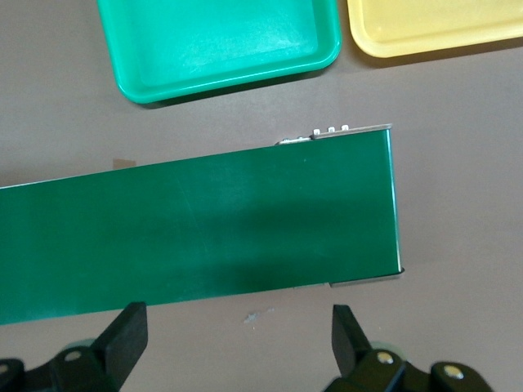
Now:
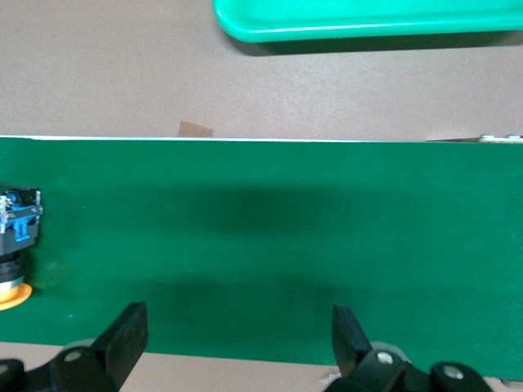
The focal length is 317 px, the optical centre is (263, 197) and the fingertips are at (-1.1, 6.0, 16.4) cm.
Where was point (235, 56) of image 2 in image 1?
[141, 111]
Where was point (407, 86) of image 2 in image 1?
[254, 112]
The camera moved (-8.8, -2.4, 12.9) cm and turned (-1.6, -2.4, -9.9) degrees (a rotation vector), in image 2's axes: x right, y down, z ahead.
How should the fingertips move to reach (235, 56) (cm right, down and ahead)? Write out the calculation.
In image 1: (141, 111)
Lens distortion: small
Without the rotation = (141, 111) rotated by (1.6, 2.4, 9.9) degrees = (172, 84)
Shift in x = 172 - 235 = -63 px
Pixels from centre = 172 - 263 = -91 px
Depth = (focal length * move right - pixels from centre * move ahead) / shift = (317 * (-8.8) - (-91) * 12.9) / (-63) = (-2789.6 - (-1173.9)) / (-63) = -1615.7 / (-63) = 25.6 cm
Right of the camera = (x - centre x) * depth / focal length = (235 - 263) * 25.6 / 317 = -2.3 cm
Down from the camera = (y - centre y) * depth / focal length = (56 - 197) * 25.6 / 317 = -11.4 cm
From the fingertips = (right, down, depth) - fingertips = (-2.3, -11.4, 25.6) - (-1.1, 6.0, 16.4) = (-1.2, -17.4, 9.2) cm
Between the fingers? no
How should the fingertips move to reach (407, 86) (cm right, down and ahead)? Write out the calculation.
In image 1: (254, 112)
Lens distortion: small
Without the rotation = (254, 112) rotated by (1.6, 2.4, 9.9) degrees = (283, 103)
Shift in x = 283 - 407 = -124 px
Pixels from centre = 283 - 263 = 20 px
Depth = (focal length * move right - pixels from centre * move ahead) / shift = (317 * (-8.8) - 20 * 12.9) / (-124) = (-2789.6 - 258) / (-124) = -3047.6 / (-124) = 24.6 cm
Right of the camera: about 11.3 cm
Down from the camera: about -8.7 cm
From the fingertips = (right, down, depth) - fingertips = (11.3, -8.7, 24.6) - (-1.1, 6.0, 16.4) = (12.4, -14.7, 8.2) cm
Between the fingers? no
